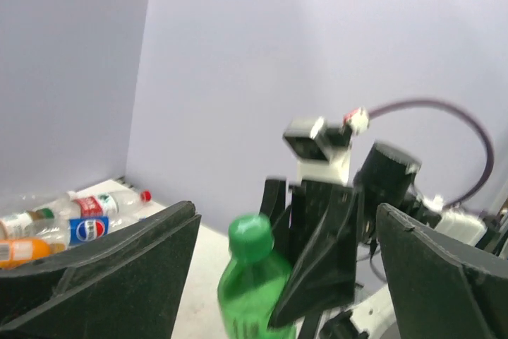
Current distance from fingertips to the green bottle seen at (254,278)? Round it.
roughly 4 in
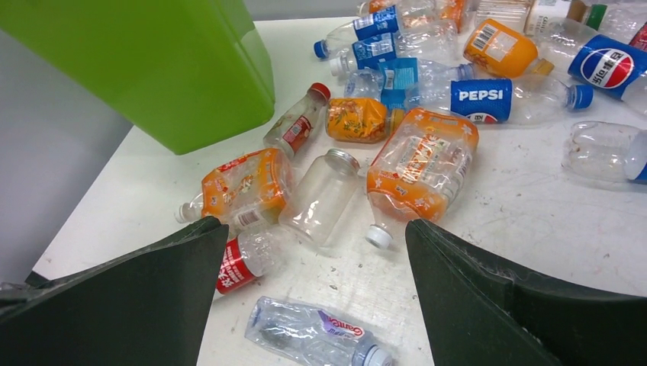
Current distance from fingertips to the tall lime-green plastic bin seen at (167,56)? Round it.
roughly 17 in
